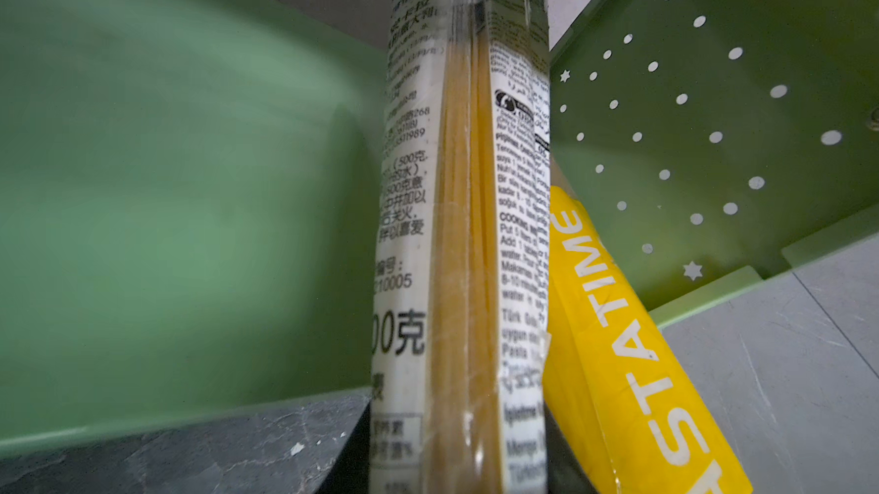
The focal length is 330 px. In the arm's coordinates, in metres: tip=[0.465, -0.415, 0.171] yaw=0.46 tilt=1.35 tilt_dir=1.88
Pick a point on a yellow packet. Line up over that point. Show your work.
Yellow packet: at (626, 338)
Going straight down, the gripper lands at: (454, 401)
Gap right in the image ≈ 0.069 m
Gap up in the image ≈ 0.029 m
Image right, in the arm's axes = (cos(yaw), sin(yaw)) = (cos(0.46), sin(0.46)) = (0.896, 0.444)
Image up, in the arm's axes = (-sin(yaw), cos(yaw)) = (-0.444, 0.896)
Move = gap right · image right + gap up · image up = 0.069 · (0.896, 0.444) + 0.029 · (-0.444, 0.896) = (0.049, 0.057) m
New position = tip + move = (0.465, -0.415) + (0.049, 0.057) = (0.514, -0.358) m
Length of the move = √(0.049² + 0.057²) = 0.075 m
Lined up to begin with (within 0.02 m)? 0.075 ≥ 0.02, so no
